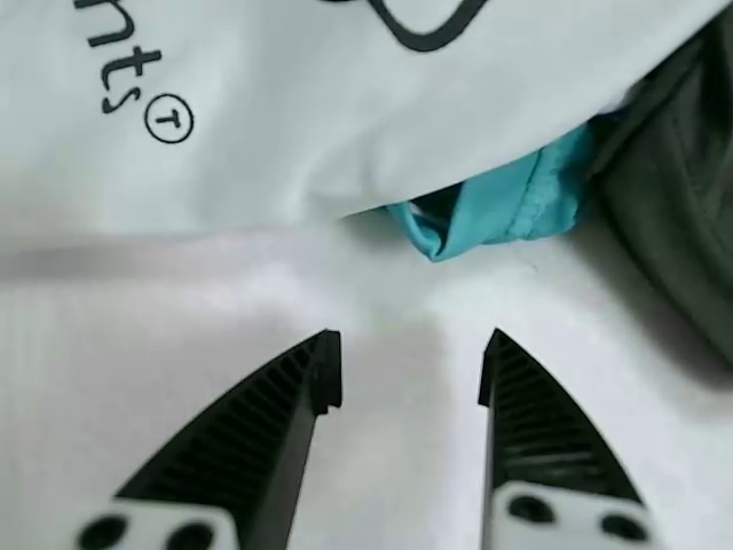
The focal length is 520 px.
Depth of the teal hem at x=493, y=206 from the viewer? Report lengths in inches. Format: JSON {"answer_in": 5.7}
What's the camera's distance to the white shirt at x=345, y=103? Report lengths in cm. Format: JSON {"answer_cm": 13.7}
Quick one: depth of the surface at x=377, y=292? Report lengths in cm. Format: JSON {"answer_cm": 14.4}
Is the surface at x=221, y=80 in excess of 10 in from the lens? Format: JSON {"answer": false}
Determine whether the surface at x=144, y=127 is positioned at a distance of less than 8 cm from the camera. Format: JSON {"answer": false}
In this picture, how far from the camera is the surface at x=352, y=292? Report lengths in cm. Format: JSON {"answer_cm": 14.4}
